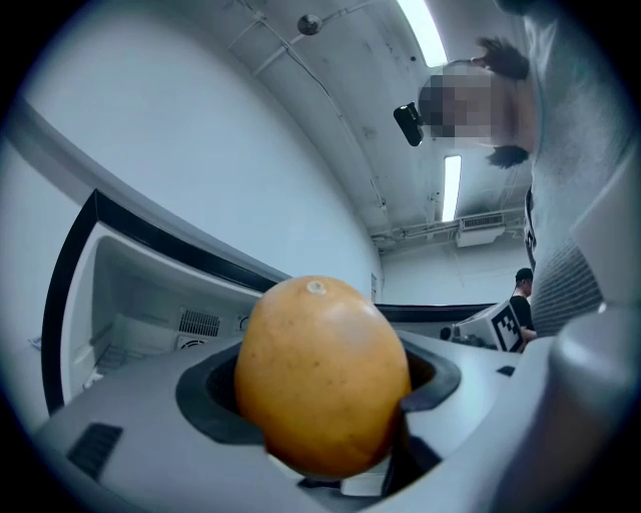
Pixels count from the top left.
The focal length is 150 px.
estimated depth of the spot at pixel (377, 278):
2.8 m.
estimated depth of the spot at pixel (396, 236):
2.8 m.
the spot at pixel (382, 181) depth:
2.1 m.
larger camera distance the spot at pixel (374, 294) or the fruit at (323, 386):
The spot at pixel (374, 294).
